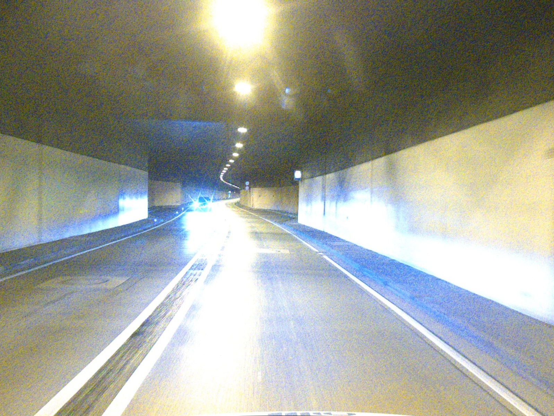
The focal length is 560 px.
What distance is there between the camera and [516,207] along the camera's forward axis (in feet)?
25.7

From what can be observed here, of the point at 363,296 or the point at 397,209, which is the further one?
the point at 397,209

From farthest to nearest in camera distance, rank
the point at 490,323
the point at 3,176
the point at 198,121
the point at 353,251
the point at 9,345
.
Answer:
1. the point at 198,121
2. the point at 353,251
3. the point at 3,176
4. the point at 490,323
5. the point at 9,345

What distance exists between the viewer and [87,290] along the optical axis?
9.18 metres

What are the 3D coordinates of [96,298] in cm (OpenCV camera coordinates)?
(-274, 130, 854)

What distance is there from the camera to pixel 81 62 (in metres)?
17.3

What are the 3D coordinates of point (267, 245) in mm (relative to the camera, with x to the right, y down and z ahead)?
(-329, 1192, 18717)

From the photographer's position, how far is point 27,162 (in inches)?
589

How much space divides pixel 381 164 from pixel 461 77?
599 centimetres

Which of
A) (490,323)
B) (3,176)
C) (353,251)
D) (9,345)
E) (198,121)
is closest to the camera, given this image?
(9,345)

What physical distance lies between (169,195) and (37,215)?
53.8 m

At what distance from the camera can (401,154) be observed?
13.8 meters

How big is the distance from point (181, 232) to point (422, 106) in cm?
1429

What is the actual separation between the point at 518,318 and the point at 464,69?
15.2 feet

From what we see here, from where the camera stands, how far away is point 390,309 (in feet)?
26.3

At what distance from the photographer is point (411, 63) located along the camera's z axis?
1306cm

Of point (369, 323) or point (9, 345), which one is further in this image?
point (369, 323)

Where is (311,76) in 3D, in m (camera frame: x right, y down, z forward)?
(1.01, -3.62, 16.19)

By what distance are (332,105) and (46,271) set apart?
1288 cm

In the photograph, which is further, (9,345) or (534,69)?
(534,69)

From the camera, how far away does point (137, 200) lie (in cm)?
3100

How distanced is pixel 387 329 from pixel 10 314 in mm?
4820

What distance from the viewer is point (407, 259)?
43.0ft
